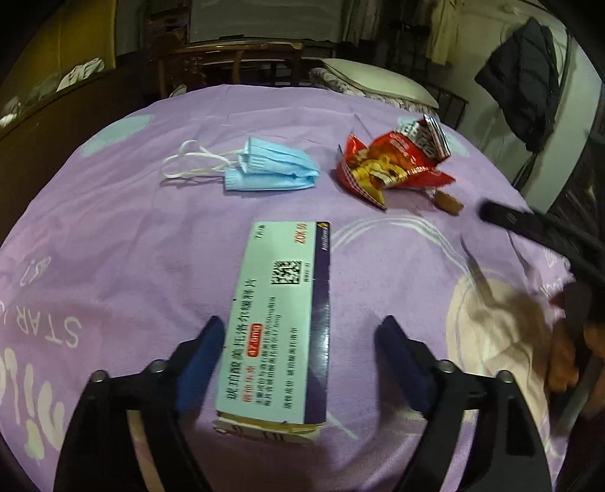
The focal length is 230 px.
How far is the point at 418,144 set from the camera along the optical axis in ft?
0.52

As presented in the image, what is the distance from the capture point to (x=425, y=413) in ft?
0.19

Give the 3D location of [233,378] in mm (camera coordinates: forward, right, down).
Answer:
(80, -28, 49)

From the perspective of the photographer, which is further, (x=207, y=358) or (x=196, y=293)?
(x=196, y=293)

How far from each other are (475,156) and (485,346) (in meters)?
0.42

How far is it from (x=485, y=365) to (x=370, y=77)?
1.31m

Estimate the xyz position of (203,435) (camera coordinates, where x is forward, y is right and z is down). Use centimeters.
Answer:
(7.3, -4.4, 7.9)

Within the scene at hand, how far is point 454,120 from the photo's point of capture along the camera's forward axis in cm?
123.7

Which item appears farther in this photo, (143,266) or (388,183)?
(388,183)

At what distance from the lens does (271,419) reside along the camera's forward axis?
6.9cm

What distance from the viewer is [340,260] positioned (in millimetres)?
139

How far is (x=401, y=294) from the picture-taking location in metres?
0.13

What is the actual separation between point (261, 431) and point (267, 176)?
16.1 centimetres

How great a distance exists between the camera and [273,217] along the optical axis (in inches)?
6.26

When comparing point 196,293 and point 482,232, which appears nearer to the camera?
point 196,293

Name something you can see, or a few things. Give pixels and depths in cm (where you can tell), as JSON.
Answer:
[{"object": "purple bedsheet", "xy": [114, 227], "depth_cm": 13.9}, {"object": "dark jacket", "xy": [529, 76]}, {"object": "folded blue face mask", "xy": [270, 167], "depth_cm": 16.2}, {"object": "red snack wrapper", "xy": [397, 163], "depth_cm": 16.7}]

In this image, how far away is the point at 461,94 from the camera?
1.09 meters

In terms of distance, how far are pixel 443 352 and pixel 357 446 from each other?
0.236 feet
